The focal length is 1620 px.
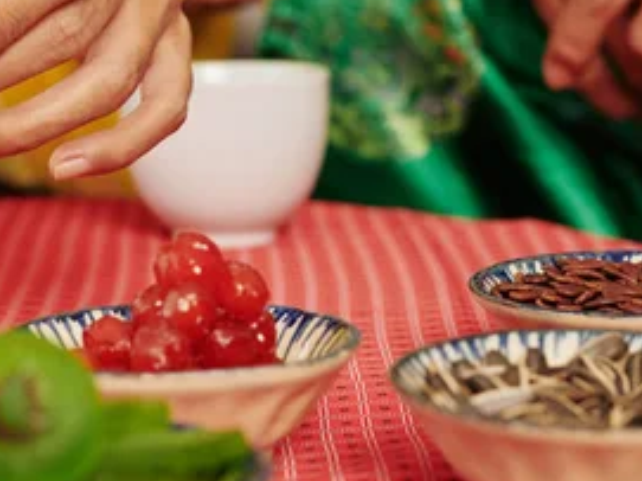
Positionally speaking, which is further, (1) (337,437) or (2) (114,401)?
(1) (337,437)

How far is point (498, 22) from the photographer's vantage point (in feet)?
5.28

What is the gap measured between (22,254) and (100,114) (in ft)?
0.72

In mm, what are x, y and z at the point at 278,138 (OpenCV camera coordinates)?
(-29, -70, 1109)

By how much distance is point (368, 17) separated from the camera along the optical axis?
5.43 ft

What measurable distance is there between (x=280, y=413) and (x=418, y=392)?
7cm

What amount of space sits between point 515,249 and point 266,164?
0.57ft

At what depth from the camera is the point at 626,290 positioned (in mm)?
751

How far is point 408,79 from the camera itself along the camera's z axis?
1665 mm

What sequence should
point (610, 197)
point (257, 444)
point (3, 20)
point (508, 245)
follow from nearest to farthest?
point (257, 444), point (3, 20), point (508, 245), point (610, 197)

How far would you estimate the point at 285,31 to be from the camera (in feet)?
5.61

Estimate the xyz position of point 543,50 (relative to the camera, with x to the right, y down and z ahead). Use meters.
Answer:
(0.21, -0.18, 1.59)

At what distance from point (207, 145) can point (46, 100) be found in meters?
0.24

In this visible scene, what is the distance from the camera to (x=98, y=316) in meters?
0.71

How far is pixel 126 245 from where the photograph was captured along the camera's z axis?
44.3 inches

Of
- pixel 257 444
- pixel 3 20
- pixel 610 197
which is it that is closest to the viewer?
pixel 257 444

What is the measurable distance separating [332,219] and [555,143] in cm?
50

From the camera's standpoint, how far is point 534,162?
164 centimetres

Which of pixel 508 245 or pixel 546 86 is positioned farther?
pixel 546 86

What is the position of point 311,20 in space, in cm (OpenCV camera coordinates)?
(-1, -23, 170)

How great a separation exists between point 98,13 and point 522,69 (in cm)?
78

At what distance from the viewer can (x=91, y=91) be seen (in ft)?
2.90

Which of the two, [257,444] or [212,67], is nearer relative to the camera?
[257,444]
